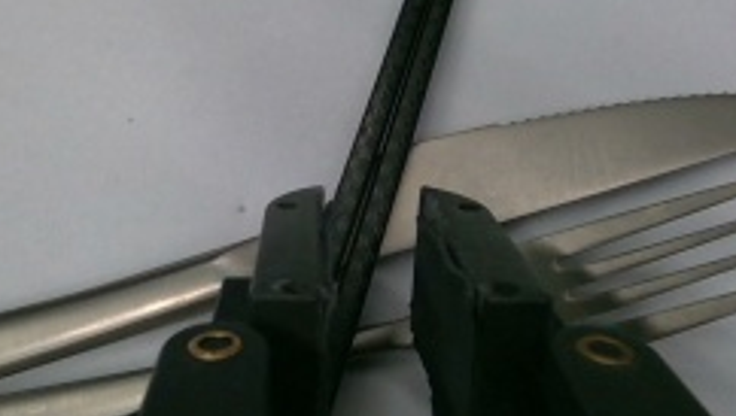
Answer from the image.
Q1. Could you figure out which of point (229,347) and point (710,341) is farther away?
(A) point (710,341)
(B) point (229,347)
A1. A

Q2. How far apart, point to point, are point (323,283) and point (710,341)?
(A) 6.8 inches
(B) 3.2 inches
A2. B

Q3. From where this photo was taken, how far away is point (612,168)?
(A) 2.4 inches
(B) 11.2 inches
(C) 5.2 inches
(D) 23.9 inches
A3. C

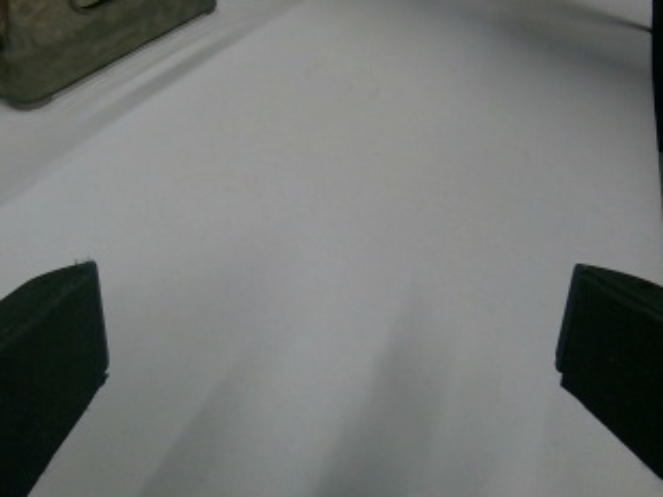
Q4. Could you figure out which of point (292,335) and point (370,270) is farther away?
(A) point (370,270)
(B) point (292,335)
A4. A

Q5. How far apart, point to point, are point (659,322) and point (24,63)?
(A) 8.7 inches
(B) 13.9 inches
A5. A

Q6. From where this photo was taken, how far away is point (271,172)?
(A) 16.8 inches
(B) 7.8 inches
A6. B

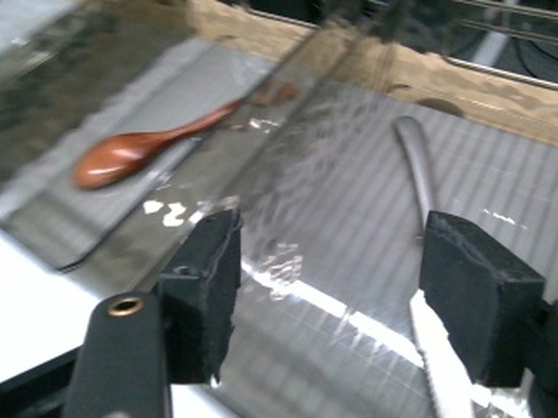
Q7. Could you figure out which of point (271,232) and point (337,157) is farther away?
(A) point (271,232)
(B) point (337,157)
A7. B

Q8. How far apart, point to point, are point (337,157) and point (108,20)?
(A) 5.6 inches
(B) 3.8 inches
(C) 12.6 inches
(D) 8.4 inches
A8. D

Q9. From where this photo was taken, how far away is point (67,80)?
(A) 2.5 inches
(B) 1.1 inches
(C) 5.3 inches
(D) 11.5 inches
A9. D

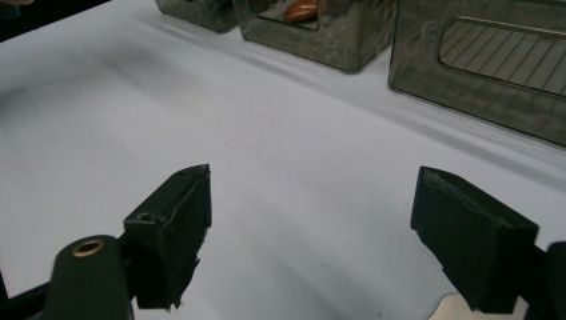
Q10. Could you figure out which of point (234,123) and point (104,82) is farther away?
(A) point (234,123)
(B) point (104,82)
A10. B

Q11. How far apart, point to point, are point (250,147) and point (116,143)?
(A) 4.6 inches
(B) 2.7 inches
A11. A

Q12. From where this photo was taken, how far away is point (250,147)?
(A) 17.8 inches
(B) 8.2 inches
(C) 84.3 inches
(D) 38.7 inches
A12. B

